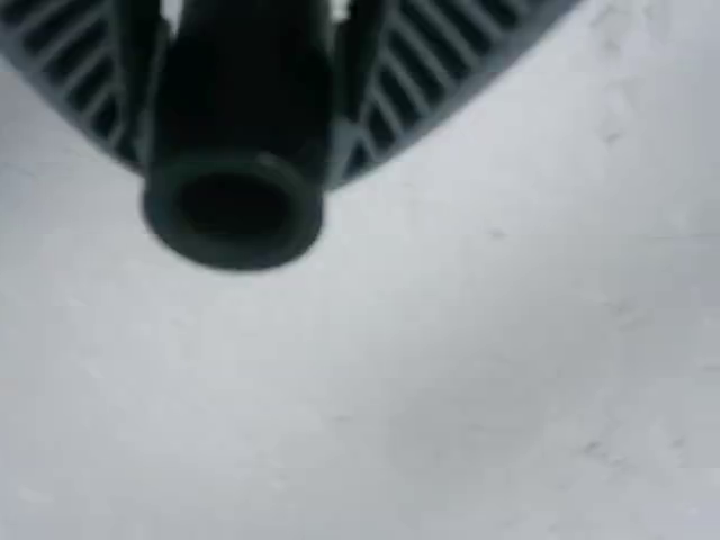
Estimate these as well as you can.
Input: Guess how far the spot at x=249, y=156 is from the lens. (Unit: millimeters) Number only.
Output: 73
